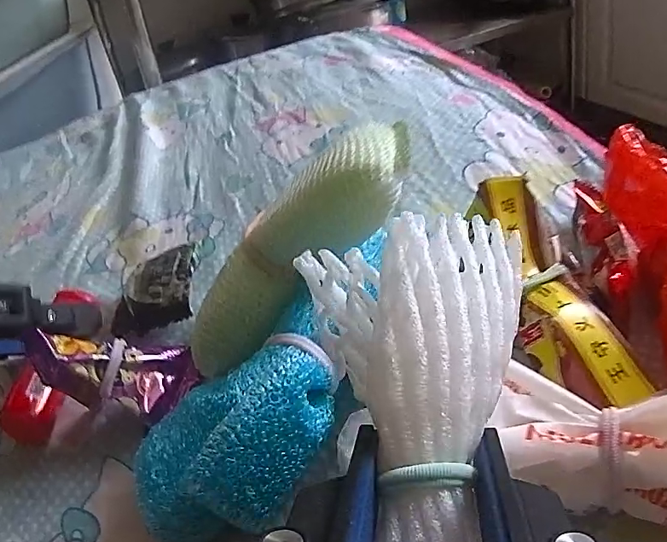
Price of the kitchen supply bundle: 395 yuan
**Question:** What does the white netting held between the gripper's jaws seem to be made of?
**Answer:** It seems to be made of soft plastic foam.

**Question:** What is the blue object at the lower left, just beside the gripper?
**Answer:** A blue mesh scrubbing cloth or sponge, tied with a band

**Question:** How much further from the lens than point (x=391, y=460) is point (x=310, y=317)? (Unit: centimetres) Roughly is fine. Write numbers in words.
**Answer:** nine centimetres

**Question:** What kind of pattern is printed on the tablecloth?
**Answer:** It has a pattern of cartoon characters on a pale blue-green background.

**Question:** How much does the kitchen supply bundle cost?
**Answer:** The kitchen supply bundle costs 395 yuan.

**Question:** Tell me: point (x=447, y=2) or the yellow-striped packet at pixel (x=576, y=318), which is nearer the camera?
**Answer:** the yellow-striped packet at pixel (x=576, y=318)

